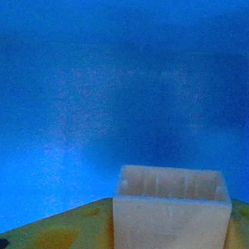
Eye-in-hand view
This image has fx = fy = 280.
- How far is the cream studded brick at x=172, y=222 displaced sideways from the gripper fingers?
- 0.1 centimeters to the right
